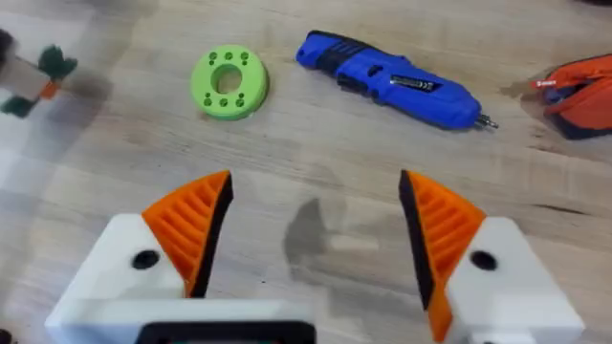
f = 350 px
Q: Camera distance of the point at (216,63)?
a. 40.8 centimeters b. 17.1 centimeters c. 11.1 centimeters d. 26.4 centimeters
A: a.
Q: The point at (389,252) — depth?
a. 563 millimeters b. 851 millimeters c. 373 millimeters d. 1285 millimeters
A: c.
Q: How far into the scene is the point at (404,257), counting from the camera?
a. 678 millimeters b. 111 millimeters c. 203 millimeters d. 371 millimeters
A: d.
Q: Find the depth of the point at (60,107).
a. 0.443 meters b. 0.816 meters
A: a.
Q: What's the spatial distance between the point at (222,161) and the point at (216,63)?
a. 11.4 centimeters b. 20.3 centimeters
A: a.
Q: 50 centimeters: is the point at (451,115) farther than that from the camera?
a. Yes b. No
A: b.
